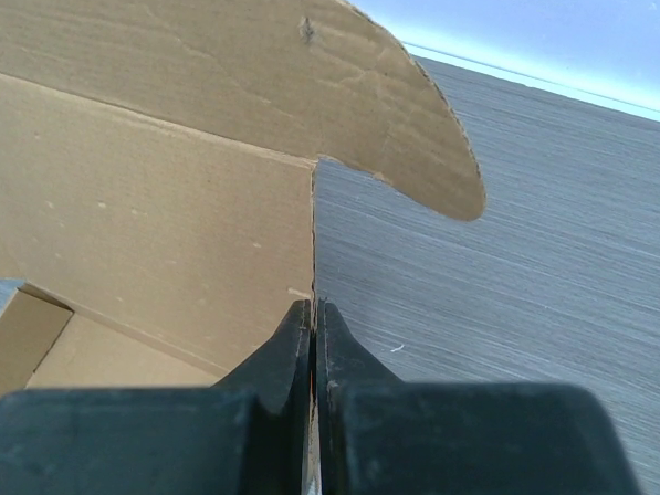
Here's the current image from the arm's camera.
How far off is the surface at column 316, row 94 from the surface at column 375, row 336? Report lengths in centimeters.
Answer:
About 29.2 cm, straight-line.
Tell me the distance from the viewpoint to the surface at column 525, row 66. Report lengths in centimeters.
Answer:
The surface at column 525, row 66 sits about 46.7 cm away.
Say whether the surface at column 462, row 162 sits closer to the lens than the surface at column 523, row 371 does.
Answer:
yes
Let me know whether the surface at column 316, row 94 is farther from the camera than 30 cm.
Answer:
no
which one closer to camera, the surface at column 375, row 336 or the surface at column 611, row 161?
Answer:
the surface at column 375, row 336
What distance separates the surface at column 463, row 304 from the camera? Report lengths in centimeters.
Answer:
Around 38.2 cm.
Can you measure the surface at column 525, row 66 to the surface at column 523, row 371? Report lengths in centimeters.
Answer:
Roughly 31.7 cm in a straight line.
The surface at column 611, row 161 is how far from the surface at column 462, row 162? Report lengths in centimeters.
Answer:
I get 41.1 cm.
